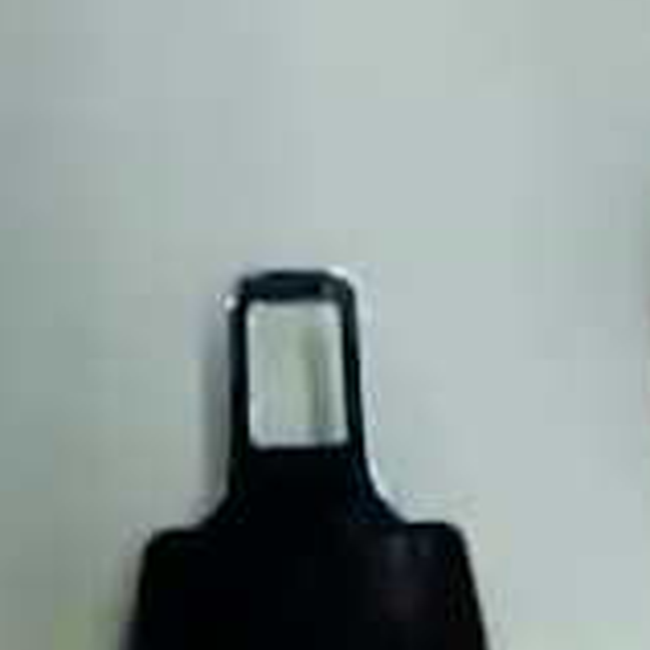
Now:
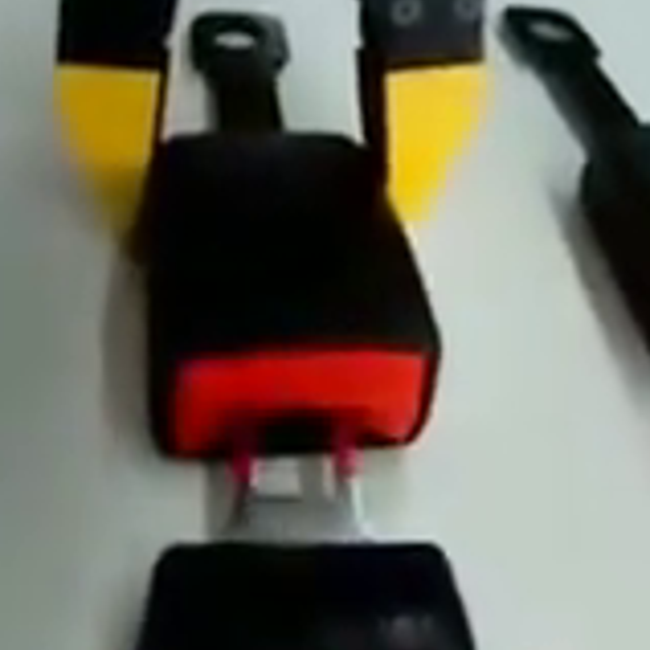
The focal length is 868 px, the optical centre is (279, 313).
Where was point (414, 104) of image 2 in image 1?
out of view
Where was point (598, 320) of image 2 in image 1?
out of view
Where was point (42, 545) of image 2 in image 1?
out of view
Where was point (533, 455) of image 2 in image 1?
out of view
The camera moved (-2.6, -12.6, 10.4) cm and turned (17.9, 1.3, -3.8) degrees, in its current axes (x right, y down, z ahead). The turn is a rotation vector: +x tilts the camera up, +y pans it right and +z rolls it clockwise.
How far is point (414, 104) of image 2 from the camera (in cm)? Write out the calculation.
Same point in image 1: out of view, so can't triangulate
Estimated depth ≈ 17.2 cm
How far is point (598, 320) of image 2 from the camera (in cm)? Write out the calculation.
Same point in image 1: out of view, so can't triangulate
Estimated depth ≈ 19.0 cm
